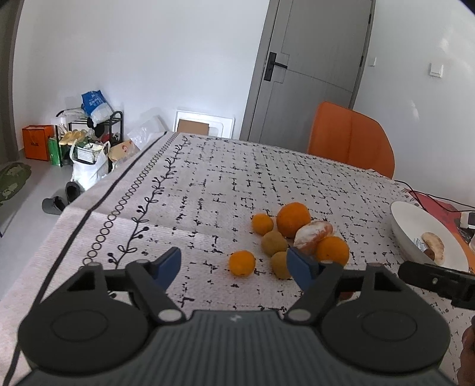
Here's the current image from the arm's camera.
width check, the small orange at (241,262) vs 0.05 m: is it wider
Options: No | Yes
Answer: No
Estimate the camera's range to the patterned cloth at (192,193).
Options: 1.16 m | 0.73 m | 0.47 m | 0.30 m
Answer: 0.30 m
